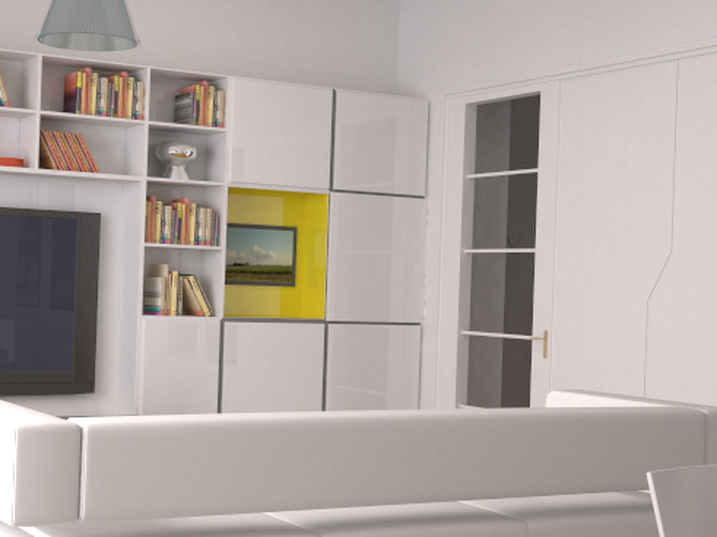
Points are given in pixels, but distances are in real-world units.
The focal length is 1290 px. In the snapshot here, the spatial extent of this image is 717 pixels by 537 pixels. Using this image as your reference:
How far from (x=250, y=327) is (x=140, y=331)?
0.72 m

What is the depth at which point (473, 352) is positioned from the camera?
863cm

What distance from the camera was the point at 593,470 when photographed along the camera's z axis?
4.23 meters

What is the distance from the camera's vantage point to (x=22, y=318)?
729cm

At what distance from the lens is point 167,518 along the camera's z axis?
3.76 metres

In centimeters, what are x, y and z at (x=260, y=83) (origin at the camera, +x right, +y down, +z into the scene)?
(-60, -113, 791)

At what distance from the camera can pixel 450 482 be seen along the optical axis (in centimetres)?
392

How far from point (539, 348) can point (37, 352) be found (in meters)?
2.91

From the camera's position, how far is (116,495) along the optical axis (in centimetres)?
332

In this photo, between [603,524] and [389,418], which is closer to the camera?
[389,418]

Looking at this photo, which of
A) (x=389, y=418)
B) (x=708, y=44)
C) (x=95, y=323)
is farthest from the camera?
(x=95, y=323)

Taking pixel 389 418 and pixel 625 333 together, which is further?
pixel 625 333

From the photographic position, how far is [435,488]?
389 cm

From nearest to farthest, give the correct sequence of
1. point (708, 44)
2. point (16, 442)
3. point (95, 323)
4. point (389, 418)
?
point (16, 442) < point (389, 418) < point (708, 44) < point (95, 323)

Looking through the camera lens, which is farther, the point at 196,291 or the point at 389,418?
the point at 196,291

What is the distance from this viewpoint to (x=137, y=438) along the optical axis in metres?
3.35

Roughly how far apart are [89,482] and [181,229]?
4.51 metres

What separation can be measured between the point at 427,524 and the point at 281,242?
4.58 m

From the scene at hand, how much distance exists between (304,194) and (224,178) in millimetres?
709

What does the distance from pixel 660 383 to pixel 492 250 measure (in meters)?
1.57

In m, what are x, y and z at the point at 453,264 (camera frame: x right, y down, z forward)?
(0.60, -0.02, 8.34)

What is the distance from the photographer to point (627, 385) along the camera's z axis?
7.07 meters

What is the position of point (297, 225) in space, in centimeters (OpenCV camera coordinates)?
(-40, -28, 841)
